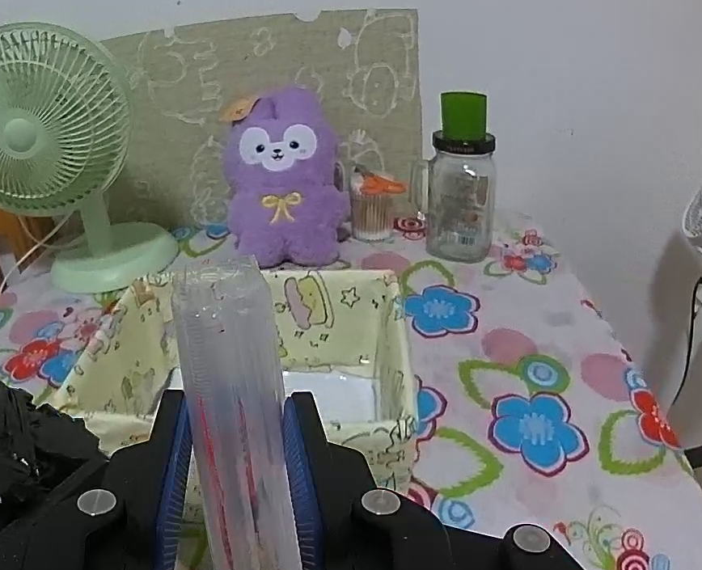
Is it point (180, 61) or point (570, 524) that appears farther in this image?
point (180, 61)

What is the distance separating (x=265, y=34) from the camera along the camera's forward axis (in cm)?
57.0

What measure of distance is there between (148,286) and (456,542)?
0.33 metres

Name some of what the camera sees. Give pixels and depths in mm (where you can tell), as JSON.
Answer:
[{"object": "table", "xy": [547, 375], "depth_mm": 400}, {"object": "clear plastic sleeve", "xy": [232, 375]}, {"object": "yellow fabric box", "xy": [390, 343]}]

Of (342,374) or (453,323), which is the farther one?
(453,323)

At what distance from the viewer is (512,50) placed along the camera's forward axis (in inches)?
23.29

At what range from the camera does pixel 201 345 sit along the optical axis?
0.10 m

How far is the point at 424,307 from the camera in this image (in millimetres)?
496

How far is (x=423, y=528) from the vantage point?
0.07 metres

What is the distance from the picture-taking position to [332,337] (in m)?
0.37

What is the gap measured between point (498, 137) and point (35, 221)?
26.90 inches

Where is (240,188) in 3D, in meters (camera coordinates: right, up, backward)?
(-0.126, 0.112, -0.561)

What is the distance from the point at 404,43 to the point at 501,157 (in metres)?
0.20

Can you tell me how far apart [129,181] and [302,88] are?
282mm

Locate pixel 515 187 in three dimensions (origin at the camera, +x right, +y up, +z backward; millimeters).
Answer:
(242, 136, -684)

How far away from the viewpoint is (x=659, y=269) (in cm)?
75.8

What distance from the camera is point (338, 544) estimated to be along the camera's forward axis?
75 mm

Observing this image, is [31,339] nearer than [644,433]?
No
